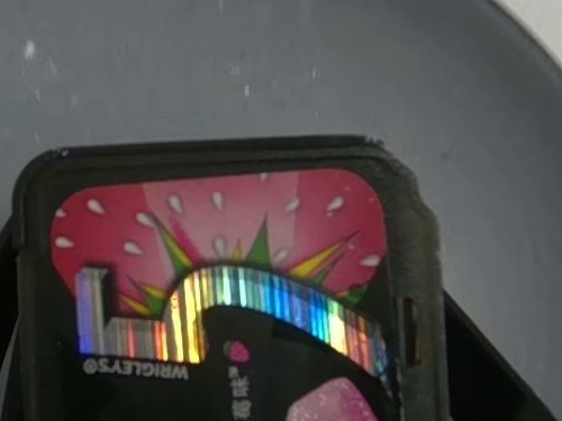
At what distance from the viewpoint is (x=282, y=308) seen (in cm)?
7.9

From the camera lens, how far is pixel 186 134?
0.177 m

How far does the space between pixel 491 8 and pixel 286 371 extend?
5.86 inches

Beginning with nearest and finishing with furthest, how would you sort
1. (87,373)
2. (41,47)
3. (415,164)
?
(87,373) < (41,47) < (415,164)

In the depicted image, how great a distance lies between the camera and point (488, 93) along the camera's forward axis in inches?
7.73

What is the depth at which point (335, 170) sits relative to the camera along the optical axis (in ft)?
0.271

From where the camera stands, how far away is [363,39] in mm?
190

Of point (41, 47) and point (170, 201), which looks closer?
point (170, 201)

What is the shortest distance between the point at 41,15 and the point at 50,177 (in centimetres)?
10.7

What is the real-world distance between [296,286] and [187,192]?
0.016m

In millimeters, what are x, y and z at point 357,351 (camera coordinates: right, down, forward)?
(8, 15, 80)

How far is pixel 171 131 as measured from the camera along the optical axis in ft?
0.579

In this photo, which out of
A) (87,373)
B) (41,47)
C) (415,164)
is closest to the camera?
(87,373)

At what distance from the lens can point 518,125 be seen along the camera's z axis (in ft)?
0.648

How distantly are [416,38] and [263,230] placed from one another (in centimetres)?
12.6

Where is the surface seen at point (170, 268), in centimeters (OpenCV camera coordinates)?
(-1.2, 0.6, 7.8)

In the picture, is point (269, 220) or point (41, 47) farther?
point (41, 47)

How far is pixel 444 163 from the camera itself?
0.192 metres

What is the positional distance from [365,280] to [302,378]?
0.041 ft

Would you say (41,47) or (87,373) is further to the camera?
(41,47)

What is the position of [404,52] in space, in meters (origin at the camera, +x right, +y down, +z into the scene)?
(0.029, -0.040, 0.192)

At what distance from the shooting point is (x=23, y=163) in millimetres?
168

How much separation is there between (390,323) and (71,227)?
36mm
